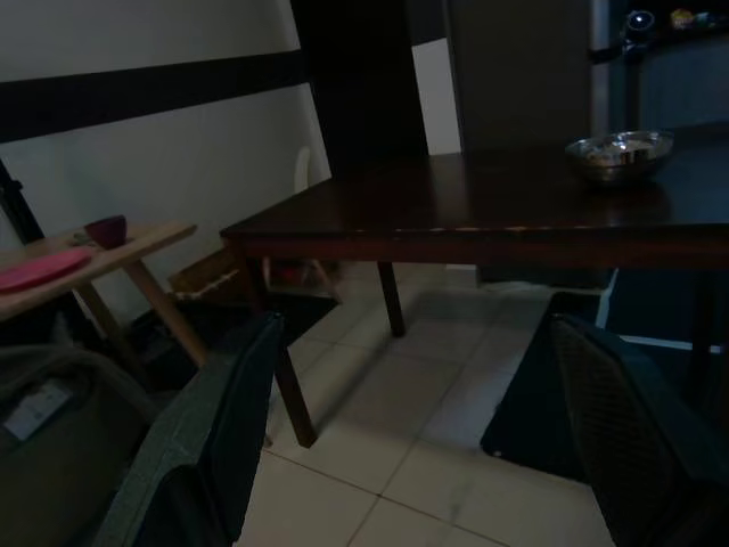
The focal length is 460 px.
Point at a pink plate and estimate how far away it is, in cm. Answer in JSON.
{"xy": [40, 270], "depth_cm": 96.4}
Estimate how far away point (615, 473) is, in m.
0.081
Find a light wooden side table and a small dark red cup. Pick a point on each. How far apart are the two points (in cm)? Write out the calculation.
Light wooden side table: at (149, 242), depth ≈ 101.0 cm
Small dark red cup: at (106, 231), depth ≈ 100.5 cm
Offset in the image plane ≈ 9.5 cm
Depth offset = 101.0 - 100.5 = 0.5 cm
Straight-line distance = √(offset in the image plane² + depth offset²) = √(9.5² + 0.5²) = 9.5 cm
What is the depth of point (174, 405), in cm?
7.8
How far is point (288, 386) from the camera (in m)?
1.142
